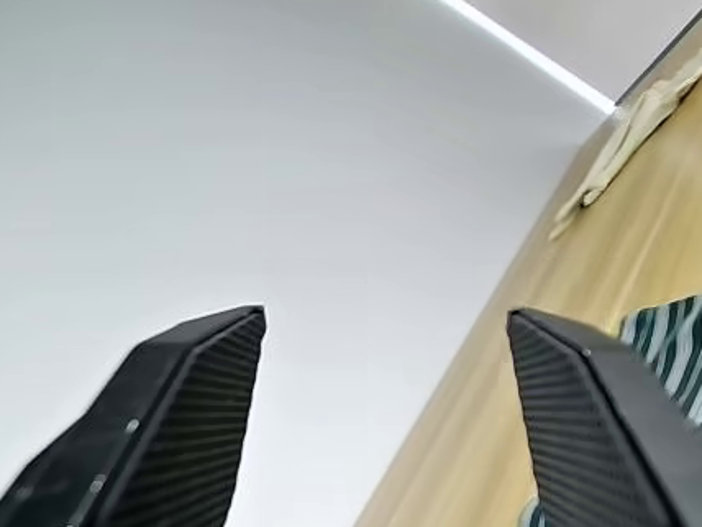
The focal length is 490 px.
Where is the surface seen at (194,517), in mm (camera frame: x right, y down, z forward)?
(-22, 36, 72)

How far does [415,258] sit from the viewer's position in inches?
30.71

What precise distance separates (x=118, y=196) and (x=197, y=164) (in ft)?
0.378

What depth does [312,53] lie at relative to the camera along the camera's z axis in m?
0.858

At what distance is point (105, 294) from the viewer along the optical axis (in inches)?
25.44

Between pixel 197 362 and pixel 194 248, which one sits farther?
pixel 194 248

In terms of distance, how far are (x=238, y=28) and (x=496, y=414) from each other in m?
0.728

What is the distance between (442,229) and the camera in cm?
80.7

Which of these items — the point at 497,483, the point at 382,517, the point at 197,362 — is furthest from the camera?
the point at 382,517

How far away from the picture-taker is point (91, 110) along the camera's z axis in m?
0.738

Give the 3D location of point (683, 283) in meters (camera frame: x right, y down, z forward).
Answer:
(0.215, 0.013, 0.312)

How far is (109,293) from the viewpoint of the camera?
0.647 m

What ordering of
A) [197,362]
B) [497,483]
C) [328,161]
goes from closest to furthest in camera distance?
[197,362]
[497,483]
[328,161]

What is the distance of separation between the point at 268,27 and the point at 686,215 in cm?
72.8

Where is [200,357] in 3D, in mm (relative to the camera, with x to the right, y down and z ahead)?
(-21, 13, 72)

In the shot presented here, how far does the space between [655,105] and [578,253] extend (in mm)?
207

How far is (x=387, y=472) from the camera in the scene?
0.670m

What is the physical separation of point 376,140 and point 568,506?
798 millimetres

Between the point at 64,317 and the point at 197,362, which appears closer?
the point at 197,362

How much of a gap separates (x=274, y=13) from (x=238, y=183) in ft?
1.100

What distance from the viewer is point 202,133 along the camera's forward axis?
2.498 feet

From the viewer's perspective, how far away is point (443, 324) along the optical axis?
75.8 cm

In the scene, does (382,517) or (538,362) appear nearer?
(538,362)
